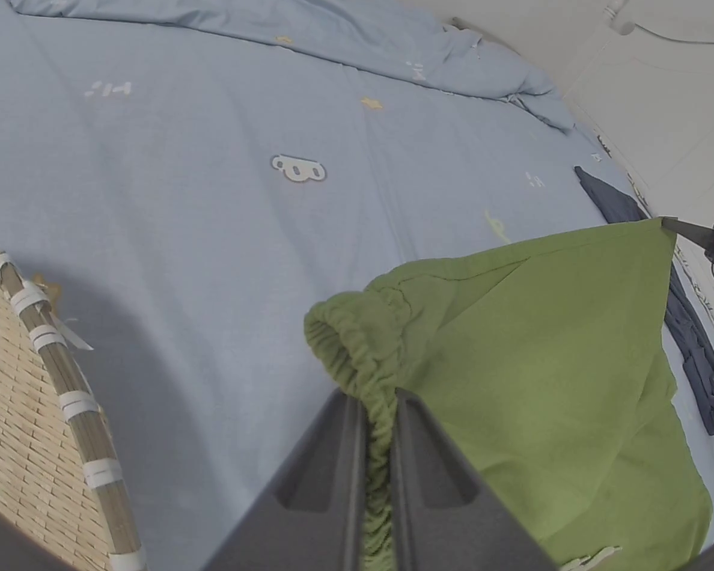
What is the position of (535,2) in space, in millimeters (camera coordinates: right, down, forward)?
(946, -1454, 1053)

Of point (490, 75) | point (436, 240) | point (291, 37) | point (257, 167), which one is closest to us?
point (257, 167)

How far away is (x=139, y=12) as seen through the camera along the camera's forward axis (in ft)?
0.927

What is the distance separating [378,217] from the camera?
0.280 m

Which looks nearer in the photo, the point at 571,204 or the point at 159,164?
the point at 159,164

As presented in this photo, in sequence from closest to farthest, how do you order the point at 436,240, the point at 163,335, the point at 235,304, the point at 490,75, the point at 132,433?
the point at 132,433 < the point at 163,335 < the point at 235,304 < the point at 436,240 < the point at 490,75

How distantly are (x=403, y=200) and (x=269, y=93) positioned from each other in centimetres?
20.3

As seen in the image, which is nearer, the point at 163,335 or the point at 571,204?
the point at 163,335

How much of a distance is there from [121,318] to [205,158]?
0.149 metres

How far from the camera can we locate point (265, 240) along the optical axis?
22.7 cm

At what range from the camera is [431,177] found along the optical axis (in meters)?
0.344

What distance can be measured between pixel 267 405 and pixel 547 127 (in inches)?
35.28

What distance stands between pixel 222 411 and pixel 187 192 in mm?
160

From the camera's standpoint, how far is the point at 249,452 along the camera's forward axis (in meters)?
0.162

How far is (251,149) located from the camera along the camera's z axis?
0.863ft

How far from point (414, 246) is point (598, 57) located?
1299 mm

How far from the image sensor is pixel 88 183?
0.613 ft

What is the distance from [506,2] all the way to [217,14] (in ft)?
5.268

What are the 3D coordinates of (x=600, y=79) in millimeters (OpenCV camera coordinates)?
(933, -745, 808)

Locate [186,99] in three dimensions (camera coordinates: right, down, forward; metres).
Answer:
(-0.180, -0.183, 0.262)

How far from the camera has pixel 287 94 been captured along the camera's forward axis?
0.322 metres

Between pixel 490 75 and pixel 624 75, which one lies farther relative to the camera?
pixel 624 75

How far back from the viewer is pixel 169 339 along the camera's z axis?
6.76 inches
